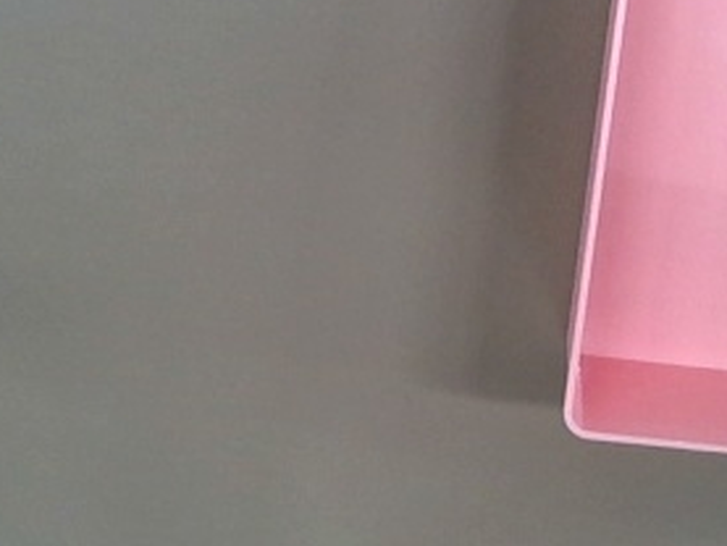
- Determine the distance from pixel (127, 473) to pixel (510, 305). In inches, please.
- 10.8 inches
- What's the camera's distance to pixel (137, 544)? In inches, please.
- 27.4 inches
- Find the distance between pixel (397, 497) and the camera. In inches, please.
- 26.2 inches
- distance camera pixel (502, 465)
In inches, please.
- 25.7 inches
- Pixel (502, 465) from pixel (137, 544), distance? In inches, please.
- 9.8 inches
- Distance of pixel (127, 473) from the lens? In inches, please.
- 26.9 inches
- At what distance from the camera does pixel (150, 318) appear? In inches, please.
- 25.7 inches
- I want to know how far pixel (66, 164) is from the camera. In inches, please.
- 24.8 inches
